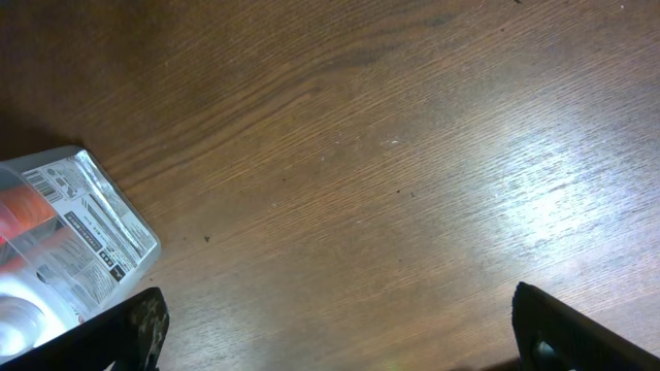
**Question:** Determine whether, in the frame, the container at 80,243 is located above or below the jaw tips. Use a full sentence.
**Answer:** The container at 80,243 appears above the jaw tips in the frame.

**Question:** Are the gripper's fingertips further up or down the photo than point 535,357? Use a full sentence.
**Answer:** In the photo, the gripper's fingertips appear further up.

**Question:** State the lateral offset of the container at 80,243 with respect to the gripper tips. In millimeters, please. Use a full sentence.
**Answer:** Taken left-right from the claw, the container at 80,243 is located 159 mm left.

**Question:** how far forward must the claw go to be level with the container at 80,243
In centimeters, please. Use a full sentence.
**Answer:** Looking down the gripper's axis, the fingertips are behind the container at 80,243 by 10.5 cm.

